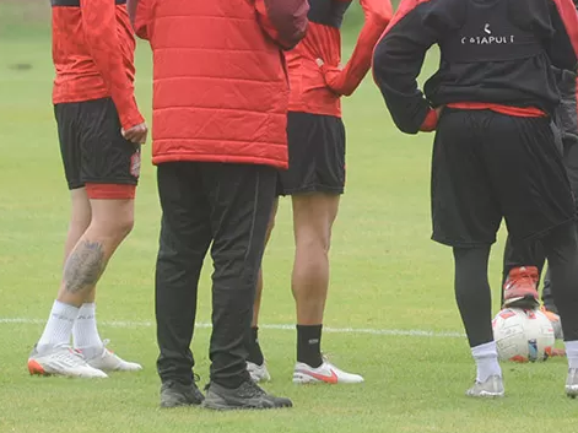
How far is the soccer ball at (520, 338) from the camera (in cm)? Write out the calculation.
Edges: (493, 334), (555, 334)
Real span ≈ 29.5 cm
Span in pixels = 555 - 493 = 62 px
Focal length ≈ 3720 px
Depth = focal length × real span / span in pixels = 3720 × 29.5 / 62 = 1770.0 cm
